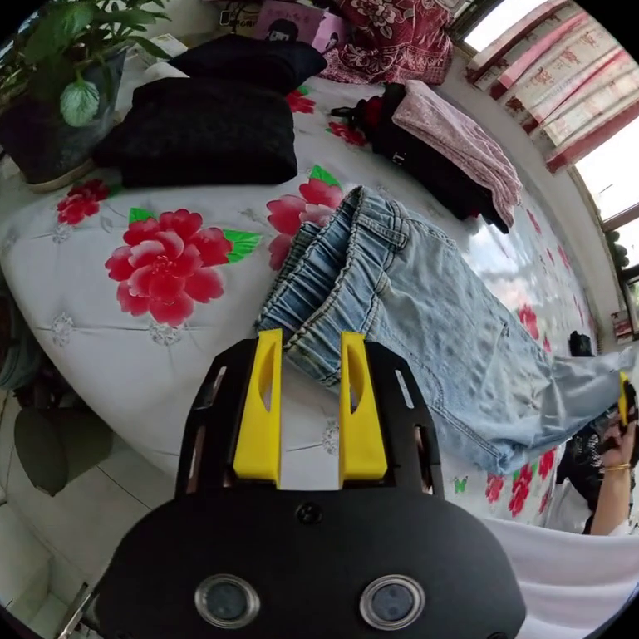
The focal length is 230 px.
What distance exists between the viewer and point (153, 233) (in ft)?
0.70

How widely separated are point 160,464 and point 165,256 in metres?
0.21

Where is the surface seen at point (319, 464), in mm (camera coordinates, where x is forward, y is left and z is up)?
(204, -1, -144)

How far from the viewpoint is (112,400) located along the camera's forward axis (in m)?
0.16

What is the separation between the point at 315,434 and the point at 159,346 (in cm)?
17.1

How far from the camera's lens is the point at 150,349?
0.593 feet

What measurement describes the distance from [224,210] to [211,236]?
0.04 m

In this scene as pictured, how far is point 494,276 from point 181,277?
59.0cm

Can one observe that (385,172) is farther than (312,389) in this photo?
Yes

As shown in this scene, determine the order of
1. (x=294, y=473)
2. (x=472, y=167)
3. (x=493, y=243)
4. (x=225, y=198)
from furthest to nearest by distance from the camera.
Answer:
1. (x=493, y=243)
2. (x=472, y=167)
3. (x=225, y=198)
4. (x=294, y=473)

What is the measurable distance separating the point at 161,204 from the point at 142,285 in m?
0.11

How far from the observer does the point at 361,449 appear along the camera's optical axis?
0.07 m

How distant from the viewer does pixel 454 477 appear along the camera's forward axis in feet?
0.85

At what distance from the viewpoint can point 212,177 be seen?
243mm

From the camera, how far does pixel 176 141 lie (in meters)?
0.20

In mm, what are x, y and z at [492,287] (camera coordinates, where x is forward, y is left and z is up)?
(424, -373, 75)

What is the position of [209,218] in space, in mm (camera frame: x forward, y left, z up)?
(242, 127, 119)

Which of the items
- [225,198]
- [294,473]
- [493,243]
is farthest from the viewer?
[493,243]

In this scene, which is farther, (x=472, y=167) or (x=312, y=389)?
(x=472, y=167)

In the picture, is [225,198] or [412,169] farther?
[412,169]

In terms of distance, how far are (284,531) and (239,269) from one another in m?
0.24

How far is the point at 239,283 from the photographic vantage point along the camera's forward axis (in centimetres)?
23.4

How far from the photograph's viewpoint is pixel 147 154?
7.44 inches
